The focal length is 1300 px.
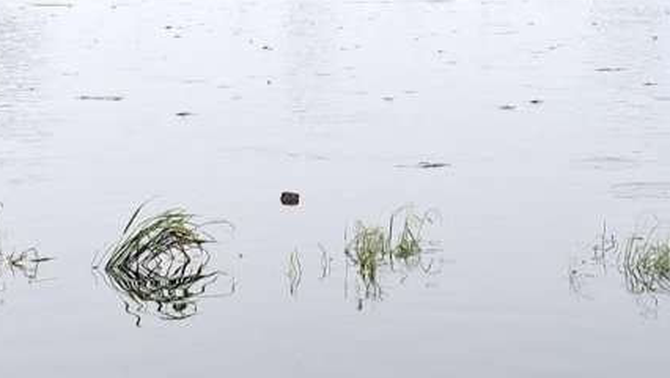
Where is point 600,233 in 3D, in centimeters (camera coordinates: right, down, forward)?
(252, 43, 1232)

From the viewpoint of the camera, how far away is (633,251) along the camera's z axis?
11.5 meters

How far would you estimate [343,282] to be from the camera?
1077 cm

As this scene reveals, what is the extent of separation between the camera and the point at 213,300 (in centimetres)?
1041

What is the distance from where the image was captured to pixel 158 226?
11.0m

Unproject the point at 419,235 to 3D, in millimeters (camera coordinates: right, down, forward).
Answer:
(792, 436, 12262)

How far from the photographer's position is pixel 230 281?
431 inches

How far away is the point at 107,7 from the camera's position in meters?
46.8

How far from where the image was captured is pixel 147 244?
10831 mm

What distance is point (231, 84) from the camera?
24937 mm

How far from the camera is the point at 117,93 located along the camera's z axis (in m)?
23.5
